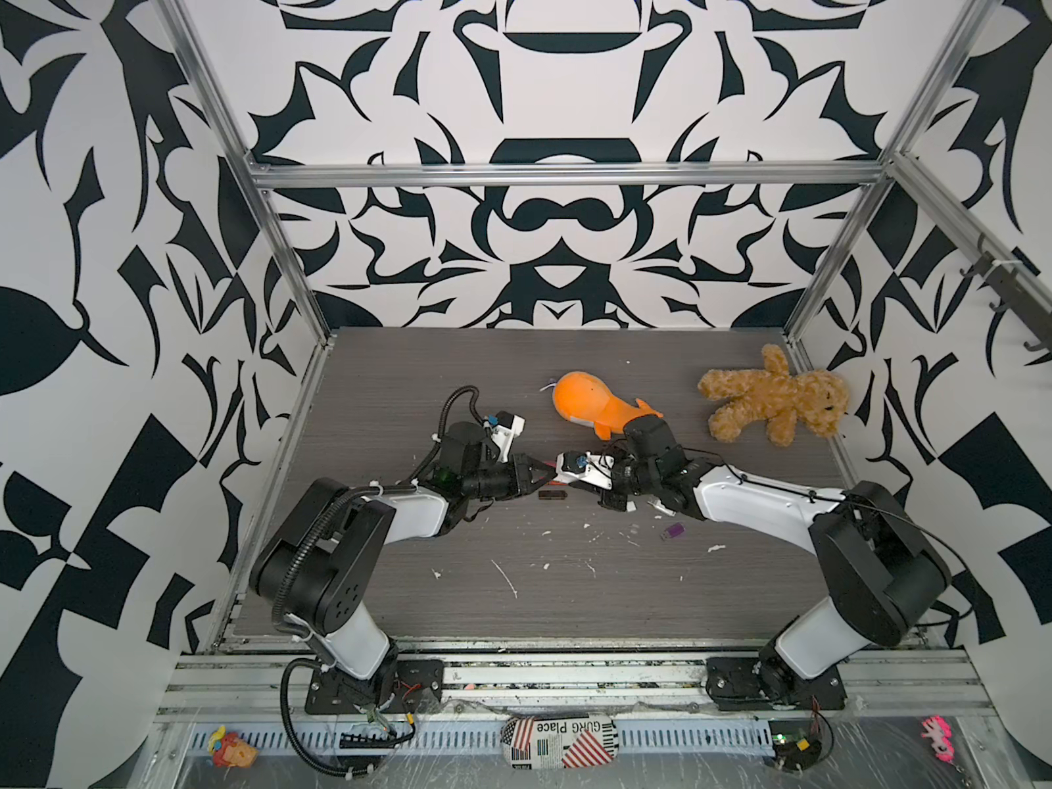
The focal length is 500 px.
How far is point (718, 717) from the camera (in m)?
0.730
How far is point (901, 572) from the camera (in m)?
0.471
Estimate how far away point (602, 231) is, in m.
1.057
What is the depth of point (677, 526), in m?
0.916
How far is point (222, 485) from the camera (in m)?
0.894
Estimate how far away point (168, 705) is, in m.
0.742
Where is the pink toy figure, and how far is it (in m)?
(940, 734), 0.712 m
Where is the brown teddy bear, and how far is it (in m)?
(815, 401), 1.000 m
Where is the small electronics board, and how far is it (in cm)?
(792, 740), 72.7 cm
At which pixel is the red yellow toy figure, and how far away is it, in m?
(226, 748), 0.679 m
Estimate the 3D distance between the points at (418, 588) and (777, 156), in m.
1.024
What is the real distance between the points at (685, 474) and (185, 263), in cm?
83.3
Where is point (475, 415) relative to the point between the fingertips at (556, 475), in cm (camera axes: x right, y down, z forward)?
-13.9, -10.6, -3.0
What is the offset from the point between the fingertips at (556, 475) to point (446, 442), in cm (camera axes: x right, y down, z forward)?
-16.6, -7.4, -15.1
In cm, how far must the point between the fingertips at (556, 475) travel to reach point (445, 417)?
25.1
